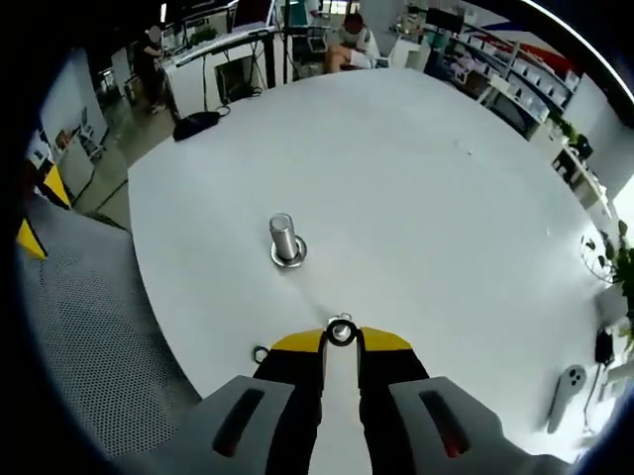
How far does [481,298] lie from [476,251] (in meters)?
0.066

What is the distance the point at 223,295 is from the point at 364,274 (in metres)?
0.149

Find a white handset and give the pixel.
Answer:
[565,386]

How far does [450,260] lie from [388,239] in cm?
8.4

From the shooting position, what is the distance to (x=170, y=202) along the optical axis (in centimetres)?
24.3

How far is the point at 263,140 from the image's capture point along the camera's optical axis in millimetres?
315

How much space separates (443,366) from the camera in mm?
167

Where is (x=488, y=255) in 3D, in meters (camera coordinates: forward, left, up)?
(0.237, -0.222, -0.025)

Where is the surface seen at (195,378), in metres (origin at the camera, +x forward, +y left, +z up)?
(0.142, 0.138, -0.142)

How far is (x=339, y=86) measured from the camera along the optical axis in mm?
464

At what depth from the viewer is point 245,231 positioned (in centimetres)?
22.8

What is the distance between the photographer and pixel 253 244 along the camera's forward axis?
0.724 ft

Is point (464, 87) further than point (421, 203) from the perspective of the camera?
Yes

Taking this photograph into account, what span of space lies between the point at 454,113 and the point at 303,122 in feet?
1.532

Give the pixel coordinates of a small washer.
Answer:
(340, 332)

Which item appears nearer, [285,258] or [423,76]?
[285,258]

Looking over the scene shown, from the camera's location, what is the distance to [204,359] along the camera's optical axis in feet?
0.506

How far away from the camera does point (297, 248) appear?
0.667 ft
